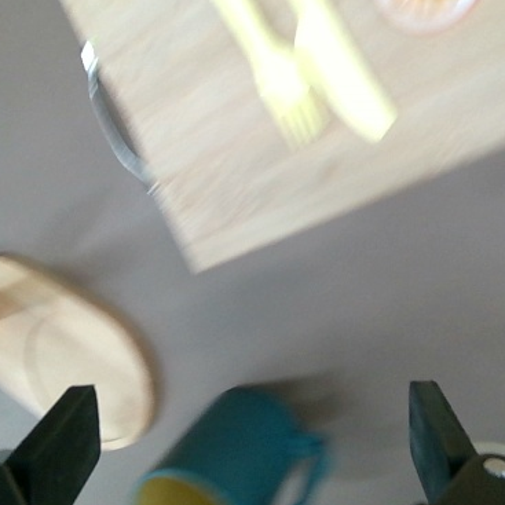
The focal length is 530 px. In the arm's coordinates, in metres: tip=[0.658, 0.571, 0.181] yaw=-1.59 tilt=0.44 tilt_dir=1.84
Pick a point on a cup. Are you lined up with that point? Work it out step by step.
Cup: at (229, 468)
Where the gripper would land: (391, 231)
Offset right in the picture: about -0.073 m
Offset up in the picture: about -0.133 m
Picture right, in the arm's axes = (cos(yaw), sin(yaw)) = (cos(-1.59), sin(-1.59)) = (-0.019, -1.000)
Picture up, in the arm's axes = (-sin(yaw), cos(yaw)) = (1.000, -0.019)
Move = offset right * picture right + offset up * picture up = -0.073 * (-0.019, -1.000) + (-0.133) * (1.000, -0.019) = (-0.132, 0.076) m
New position = tip + move = (0.658, 0.571) + (-0.132, 0.076) = (0.526, 0.647) m
Distance to move = sqrt((-0.132)^2 + 0.076^2) = 0.152 m
Lined up (within 0.02 m)? 0.152 >= 0.02, so no
